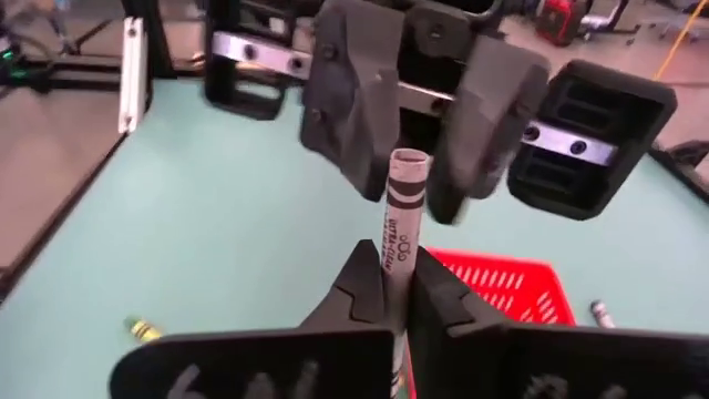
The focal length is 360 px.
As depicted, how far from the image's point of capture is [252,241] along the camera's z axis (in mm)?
343

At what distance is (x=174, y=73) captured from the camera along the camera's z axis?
1.790 feet

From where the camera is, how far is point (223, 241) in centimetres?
33.9

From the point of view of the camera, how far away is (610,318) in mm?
314

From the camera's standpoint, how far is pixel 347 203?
1.301 feet

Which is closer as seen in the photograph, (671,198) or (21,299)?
(21,299)

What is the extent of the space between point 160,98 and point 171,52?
6.9 cm

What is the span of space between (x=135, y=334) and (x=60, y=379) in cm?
4.7

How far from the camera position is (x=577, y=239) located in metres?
0.386

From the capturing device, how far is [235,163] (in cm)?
42.9

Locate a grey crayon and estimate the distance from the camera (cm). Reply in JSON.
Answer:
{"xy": [401, 222], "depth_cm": 8.2}

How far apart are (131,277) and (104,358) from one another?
0.228 ft

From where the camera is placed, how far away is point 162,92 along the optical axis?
1.763 feet

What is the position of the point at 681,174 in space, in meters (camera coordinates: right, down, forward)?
(0.439, -0.038, 0.484)

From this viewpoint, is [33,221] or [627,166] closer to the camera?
[627,166]

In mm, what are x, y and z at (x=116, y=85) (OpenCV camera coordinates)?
(-357, -172, 527)

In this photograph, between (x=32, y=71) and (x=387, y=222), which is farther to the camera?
(x=32, y=71)

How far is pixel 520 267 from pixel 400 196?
0.237 meters
